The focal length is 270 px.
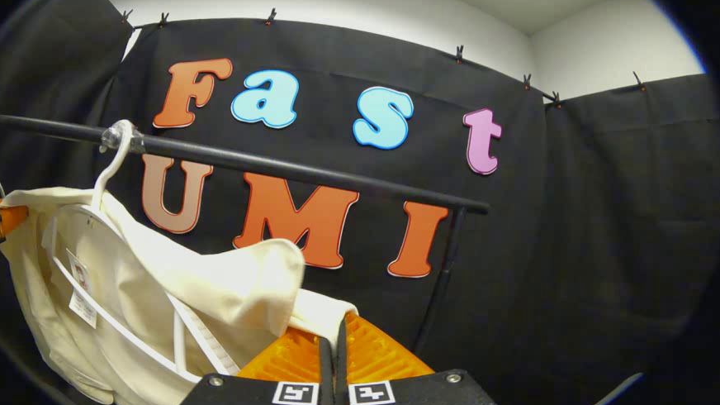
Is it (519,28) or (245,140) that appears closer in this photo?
(245,140)

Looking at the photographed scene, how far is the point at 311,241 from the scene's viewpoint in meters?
0.841

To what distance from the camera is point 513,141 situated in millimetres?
978

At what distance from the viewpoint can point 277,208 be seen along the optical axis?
2.700 feet

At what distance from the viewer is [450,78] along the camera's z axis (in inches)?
36.71

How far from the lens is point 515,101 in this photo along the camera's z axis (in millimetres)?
998

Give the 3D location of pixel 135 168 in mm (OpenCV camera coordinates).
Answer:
(-921, -148, 772)

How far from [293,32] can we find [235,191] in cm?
76.9

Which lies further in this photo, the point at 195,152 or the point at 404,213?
the point at 404,213

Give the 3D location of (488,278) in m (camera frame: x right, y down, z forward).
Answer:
(0.543, 0.364, 0.962)

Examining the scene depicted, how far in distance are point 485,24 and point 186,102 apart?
1.618 meters

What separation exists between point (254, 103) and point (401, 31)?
745 millimetres

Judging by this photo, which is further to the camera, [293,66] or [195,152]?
[293,66]

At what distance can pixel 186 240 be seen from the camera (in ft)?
2.580

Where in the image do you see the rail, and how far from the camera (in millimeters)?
(296, 171), 255 millimeters

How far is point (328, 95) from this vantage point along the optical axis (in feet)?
2.797

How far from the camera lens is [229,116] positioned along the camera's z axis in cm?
80.5

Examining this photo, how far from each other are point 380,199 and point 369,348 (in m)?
0.784
